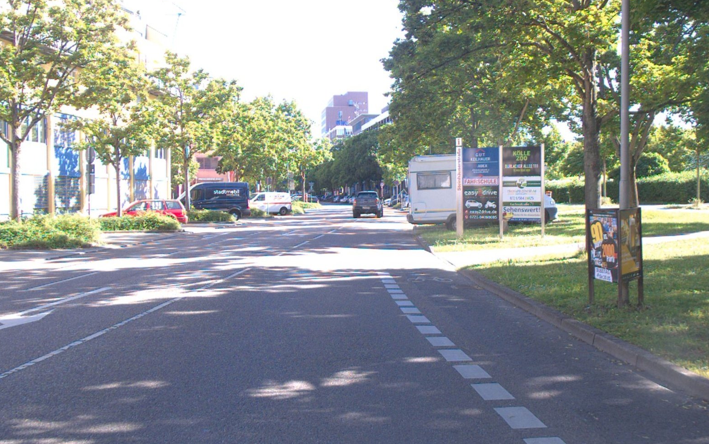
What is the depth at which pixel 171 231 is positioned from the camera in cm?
3448

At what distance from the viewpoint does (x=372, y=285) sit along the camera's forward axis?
1324 cm

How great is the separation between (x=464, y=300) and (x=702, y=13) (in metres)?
5.50

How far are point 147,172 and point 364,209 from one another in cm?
1776

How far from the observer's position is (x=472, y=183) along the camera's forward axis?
2386 centimetres

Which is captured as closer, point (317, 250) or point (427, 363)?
point (427, 363)

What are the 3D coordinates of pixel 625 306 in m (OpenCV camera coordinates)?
(3.38, 0.99, 9.16)

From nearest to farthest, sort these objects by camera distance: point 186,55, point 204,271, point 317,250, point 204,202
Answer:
point 204,271
point 317,250
point 186,55
point 204,202

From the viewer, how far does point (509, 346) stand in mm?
7831

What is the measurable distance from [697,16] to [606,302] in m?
4.02

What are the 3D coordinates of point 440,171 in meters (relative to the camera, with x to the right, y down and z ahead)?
(3.36, -1.88, 28.65)

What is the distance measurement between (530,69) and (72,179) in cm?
3515

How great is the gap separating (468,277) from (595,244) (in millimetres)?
4969

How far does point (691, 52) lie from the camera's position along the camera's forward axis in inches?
608

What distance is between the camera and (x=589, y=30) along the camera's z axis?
45.3ft

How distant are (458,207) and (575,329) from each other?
1566cm

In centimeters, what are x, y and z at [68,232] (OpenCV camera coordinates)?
(-979, 33, 2533)

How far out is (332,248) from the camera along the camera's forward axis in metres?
22.0

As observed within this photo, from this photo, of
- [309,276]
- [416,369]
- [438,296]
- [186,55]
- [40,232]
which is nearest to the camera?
[416,369]

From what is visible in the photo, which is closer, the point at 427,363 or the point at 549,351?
the point at 427,363

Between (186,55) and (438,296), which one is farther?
(186,55)

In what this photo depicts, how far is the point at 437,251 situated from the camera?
20593 millimetres

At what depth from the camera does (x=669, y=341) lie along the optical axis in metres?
7.37
